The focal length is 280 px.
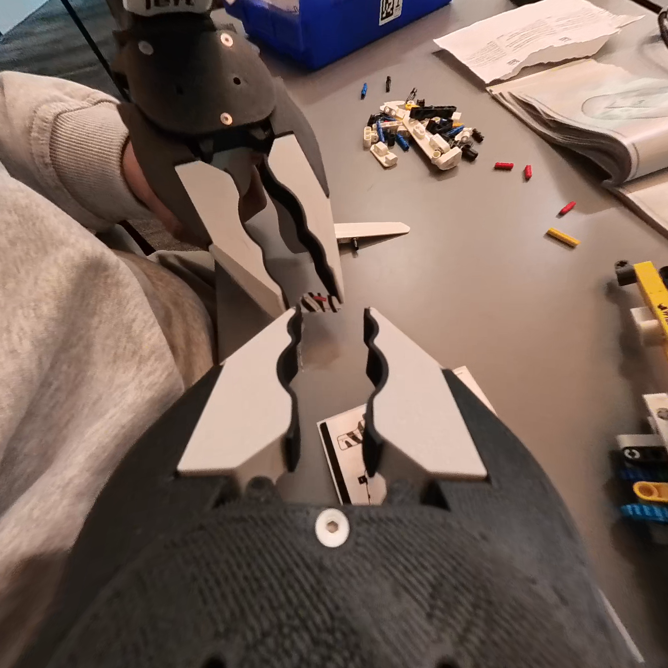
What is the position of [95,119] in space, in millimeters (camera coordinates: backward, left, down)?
(-204, 174, -156)

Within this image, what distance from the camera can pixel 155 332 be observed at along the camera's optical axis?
0.145m

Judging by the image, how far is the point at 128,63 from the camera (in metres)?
0.130

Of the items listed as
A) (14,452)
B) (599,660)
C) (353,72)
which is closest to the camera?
(599,660)

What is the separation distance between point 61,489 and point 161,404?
43 mm

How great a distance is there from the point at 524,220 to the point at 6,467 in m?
0.347

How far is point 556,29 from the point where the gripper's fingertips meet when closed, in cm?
46.7

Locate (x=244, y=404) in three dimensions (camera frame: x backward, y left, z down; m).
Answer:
(-0.079, 0.025, 0.020)

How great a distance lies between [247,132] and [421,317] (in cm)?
15.9

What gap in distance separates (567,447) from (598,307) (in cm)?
10.4

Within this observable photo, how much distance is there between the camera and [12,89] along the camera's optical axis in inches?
7.73

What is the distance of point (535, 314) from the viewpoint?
0.198 m

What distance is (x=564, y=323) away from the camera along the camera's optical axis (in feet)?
0.634

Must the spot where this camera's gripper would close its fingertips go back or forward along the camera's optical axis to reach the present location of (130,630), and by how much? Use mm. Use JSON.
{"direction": "back", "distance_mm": 114}

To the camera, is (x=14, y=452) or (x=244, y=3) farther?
(x=244, y=3)

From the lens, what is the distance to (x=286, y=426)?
0.073 metres

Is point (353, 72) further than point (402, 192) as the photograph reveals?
Yes

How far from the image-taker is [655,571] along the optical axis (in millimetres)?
134

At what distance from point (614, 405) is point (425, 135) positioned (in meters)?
0.284

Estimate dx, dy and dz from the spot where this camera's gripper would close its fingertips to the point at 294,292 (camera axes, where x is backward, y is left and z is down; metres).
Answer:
(-0.074, 0.032, -0.019)

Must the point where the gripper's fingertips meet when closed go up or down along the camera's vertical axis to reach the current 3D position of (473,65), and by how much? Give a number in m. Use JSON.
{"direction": "up", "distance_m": 0.303}

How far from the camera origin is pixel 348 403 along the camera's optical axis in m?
0.184

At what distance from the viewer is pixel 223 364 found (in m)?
0.094

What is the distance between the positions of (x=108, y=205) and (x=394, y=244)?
0.237 m

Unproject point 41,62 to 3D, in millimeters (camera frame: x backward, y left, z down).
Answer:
(-2327, 2431, -2258)

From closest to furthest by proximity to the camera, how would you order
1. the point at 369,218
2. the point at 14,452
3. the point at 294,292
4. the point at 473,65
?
1. the point at 14,452
2. the point at 294,292
3. the point at 369,218
4. the point at 473,65

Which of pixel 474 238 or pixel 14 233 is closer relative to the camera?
pixel 14 233
